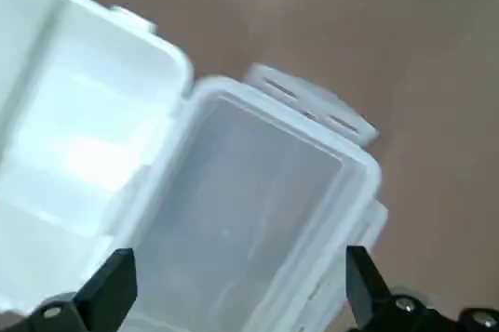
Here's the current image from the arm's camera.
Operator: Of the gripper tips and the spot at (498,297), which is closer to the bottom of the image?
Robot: the spot at (498,297)
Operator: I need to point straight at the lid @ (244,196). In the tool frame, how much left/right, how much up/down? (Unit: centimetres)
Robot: left by 1.2, down by 4.2
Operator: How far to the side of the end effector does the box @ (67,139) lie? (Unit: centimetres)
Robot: left by 17.4
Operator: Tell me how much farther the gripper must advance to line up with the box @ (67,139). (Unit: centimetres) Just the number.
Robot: 18.0
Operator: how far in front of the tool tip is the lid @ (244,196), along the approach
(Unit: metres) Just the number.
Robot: 0.202
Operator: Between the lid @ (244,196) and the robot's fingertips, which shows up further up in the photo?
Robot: the lid @ (244,196)
